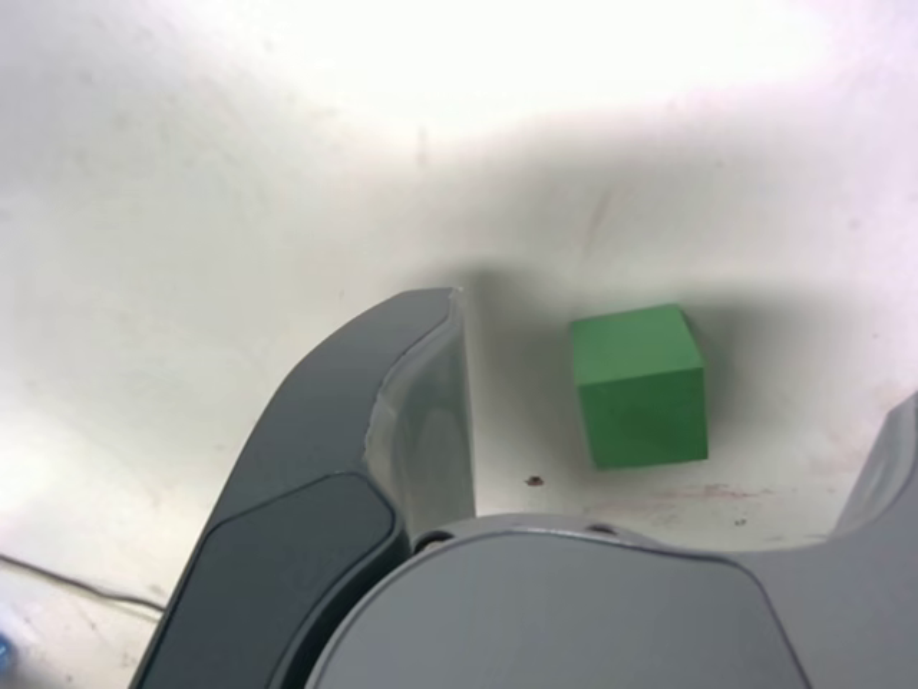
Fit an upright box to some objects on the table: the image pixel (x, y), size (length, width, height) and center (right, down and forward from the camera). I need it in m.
1. green cube: [639, 375], [0.040, 0.038, 0.039], [0.061, 0.013, 0.195] m

